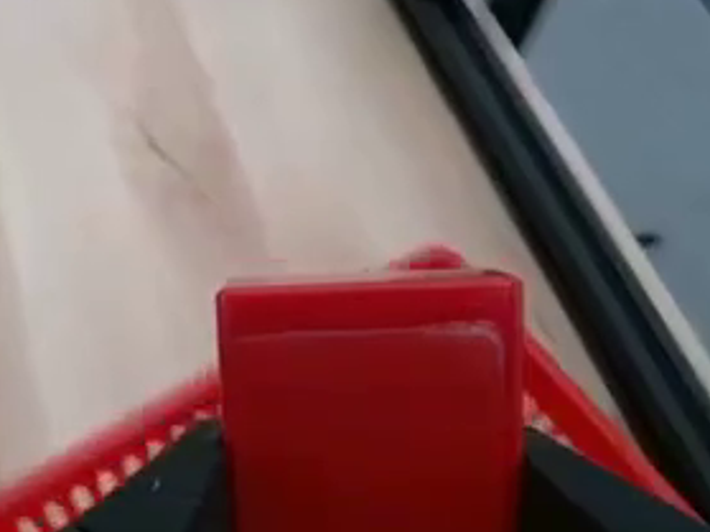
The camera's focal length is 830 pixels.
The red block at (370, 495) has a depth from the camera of 9.3 centimetres.
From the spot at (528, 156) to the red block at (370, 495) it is 25.1 centimetres.
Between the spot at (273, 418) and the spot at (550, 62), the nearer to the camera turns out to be the spot at (273, 418).
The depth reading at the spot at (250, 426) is 9.2 centimetres.
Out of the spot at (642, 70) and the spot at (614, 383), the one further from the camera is the spot at (642, 70).
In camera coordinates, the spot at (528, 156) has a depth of 32.7 centimetres.
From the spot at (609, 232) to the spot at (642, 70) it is 166.7 centimetres.
